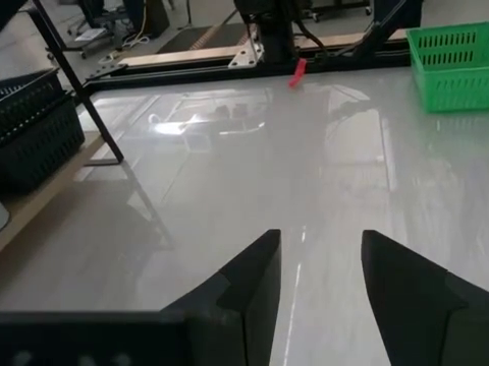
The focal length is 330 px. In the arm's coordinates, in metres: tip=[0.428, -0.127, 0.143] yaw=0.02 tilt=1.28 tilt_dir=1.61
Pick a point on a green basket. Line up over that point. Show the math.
Green basket: at (469, 76)
Spot straight below the gripper: below the image
Offset right in the image ≈ 0.174 m
Offset up in the image ≈ 0.273 m
Image right, in the arm's axes = (cos(yaw), sin(yaw)) = (cos(0.02), sin(0.02)) = (1.000, 0.020)
Image up, in the arm's axes = (-sin(yaw), cos(yaw)) = (-0.020, 1.000)
Move = offset right × image right + offset up × image up = 0.174 × (1.000, 0.020) + 0.273 × (-0.020, 1.000) = (0.169, 0.276) m
New position = tip + move = (0.428, -0.127) + (0.169, 0.276) = (0.597, 0.149) m
Distance to move = √(0.169² + 0.276²) = 0.324 m
Lined up already (within 0.02 m)? 0.324 ≥ 0.02, so no
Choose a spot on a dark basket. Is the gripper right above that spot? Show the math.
Dark basket: at (14, 166)
Spot straight below the gripper: below the image
Offset right in the image ≈ -0.268 m
Offset up in the image ≈ 0.170 m
Image right, in the arm's axes = (cos(yaw), sin(yaw)) = (cos(0.02), sin(0.02)) = (1.000, 0.020)
Image up, in the arm's axes = (-sin(yaw), cos(yaw)) = (-0.020, 1.000)
Move = offset right × image right + offset up × image up = -0.268 × (1.000, 0.020) + 0.170 × (-0.020, 1.000) = (-0.271, 0.165) m
New position = tip + move = (0.428, -0.127) + (-0.271, 0.165) = (0.157, 0.038) m
Distance to move = √((-0.271)² + 0.165²) = 0.317 m
Lined up (within 0.02 m)? 0.317 ≥ 0.02, so no
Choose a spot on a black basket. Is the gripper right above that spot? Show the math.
Black basket: at (5, 103)
Spot straight below the gripper: below the image
Offset right in the image ≈ -0.263 m
Offset up in the image ≈ 0.196 m
Image right, in the arm's axes = (cos(yaw), sin(yaw)) = (cos(0.02), sin(0.02)) = (1.000, 0.020)
Image up, in the arm's axes = (-sin(yaw), cos(yaw)) = (-0.020, 1.000)
Move = offset right × image right + offset up × image up = -0.263 × (1.000, 0.020) + 0.196 × (-0.020, 1.000) = (-0.267, 0.191) m
New position = tip + move = (0.428, -0.127) + (-0.267, 0.191) = (0.161, 0.064) m
Distance to move = √((-0.267)² + 0.191²) = 0.328 m
Lined up (within 0.02 m)? 0.328 ≥ 0.02, so no
